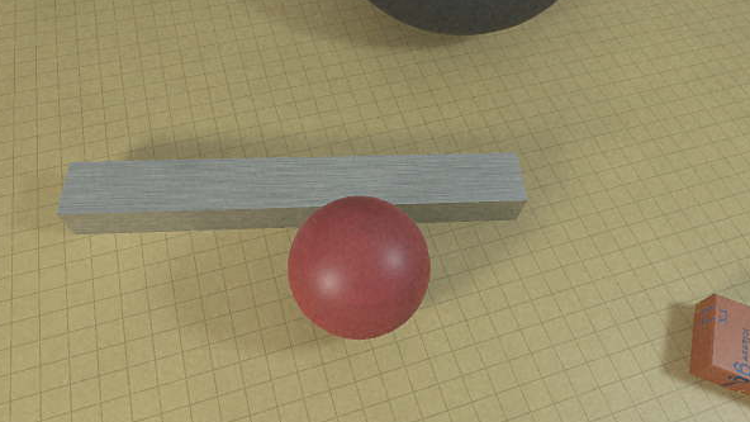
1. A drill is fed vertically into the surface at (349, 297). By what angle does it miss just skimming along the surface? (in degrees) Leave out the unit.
42
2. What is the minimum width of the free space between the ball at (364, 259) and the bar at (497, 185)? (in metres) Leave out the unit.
0.007
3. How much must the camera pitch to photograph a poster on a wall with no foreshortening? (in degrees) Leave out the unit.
60
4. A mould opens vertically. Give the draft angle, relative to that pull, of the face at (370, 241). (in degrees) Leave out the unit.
81
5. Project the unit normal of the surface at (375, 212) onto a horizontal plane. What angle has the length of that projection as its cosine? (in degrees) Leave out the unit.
63
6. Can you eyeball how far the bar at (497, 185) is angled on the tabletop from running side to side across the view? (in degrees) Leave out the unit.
4
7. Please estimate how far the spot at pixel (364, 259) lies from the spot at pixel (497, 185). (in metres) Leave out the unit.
0.092
